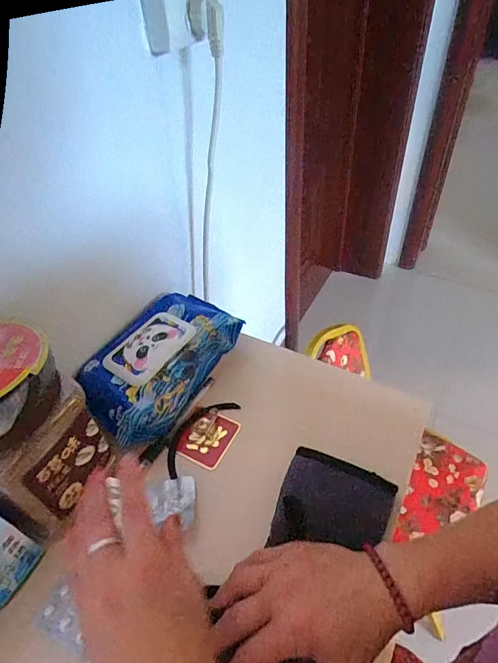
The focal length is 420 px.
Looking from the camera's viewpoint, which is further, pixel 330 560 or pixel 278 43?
pixel 278 43

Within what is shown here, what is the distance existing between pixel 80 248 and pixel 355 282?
162.1cm

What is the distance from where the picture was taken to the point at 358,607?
0.278 m

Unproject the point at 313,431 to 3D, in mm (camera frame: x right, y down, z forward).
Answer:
(68, 105, 443)

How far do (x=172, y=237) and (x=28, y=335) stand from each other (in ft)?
0.981

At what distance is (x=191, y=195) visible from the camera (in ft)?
1.723

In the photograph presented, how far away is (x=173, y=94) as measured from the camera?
0.445 m

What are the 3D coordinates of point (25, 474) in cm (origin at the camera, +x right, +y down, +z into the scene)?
(-16.2, 10.4, 30.9)

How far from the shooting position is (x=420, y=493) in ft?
3.126

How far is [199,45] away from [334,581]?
1.596 ft

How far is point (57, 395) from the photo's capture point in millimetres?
328

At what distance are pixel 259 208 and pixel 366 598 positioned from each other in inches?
27.65

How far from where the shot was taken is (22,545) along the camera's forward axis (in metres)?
0.332

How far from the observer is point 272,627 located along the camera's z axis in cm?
27.6

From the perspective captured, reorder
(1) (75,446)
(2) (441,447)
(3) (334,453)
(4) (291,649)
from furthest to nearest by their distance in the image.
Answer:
(2) (441,447)
(3) (334,453)
(1) (75,446)
(4) (291,649)

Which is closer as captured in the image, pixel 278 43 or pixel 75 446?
pixel 75 446

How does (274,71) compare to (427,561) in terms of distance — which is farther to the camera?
(274,71)

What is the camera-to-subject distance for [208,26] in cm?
39.2

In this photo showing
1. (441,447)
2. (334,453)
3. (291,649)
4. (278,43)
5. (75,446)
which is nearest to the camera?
(291,649)

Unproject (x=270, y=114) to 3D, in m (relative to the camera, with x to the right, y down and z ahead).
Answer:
(0.036, -0.375, 0.713)

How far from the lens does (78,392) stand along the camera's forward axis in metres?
0.343

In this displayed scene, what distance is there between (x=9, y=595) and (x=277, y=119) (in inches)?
28.35

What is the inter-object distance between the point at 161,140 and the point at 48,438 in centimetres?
34.3
